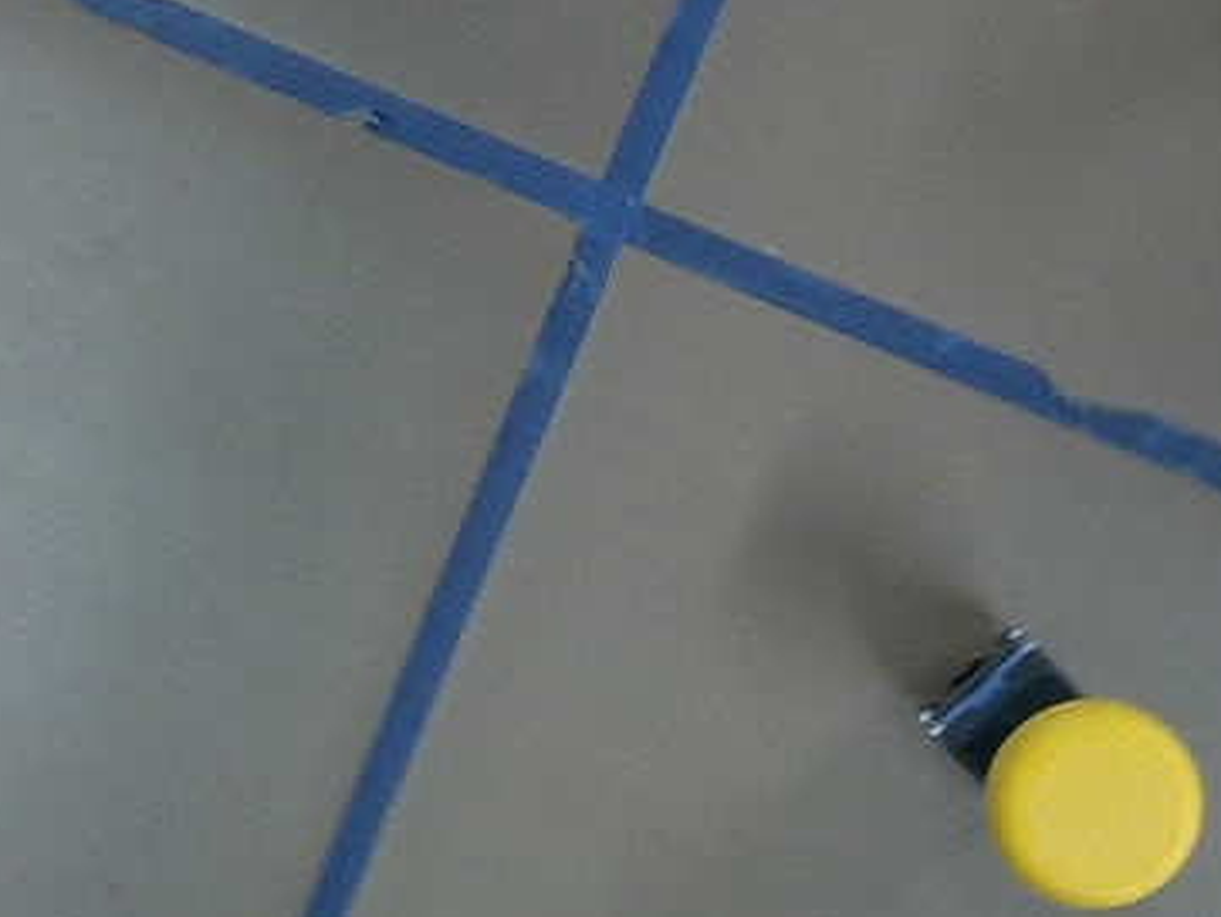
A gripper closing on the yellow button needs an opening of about 3.8 centimetres.
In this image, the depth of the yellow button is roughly 28.4 centimetres.
